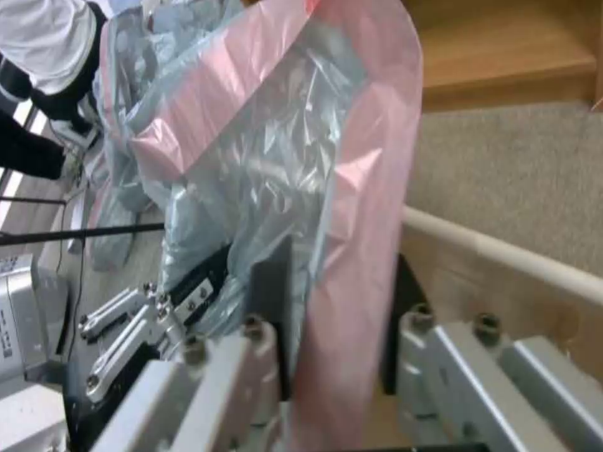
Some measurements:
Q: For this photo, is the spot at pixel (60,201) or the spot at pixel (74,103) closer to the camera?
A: The spot at pixel (74,103) is closest.
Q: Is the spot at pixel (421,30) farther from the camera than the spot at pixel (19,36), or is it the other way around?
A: The spot at pixel (19,36) is further.
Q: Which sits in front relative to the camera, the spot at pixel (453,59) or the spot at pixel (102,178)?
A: The spot at pixel (453,59).
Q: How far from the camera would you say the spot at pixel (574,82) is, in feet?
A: Estimated at 1.2 ft.
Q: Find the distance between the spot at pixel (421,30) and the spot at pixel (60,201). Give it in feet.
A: roughly 7.2 ft
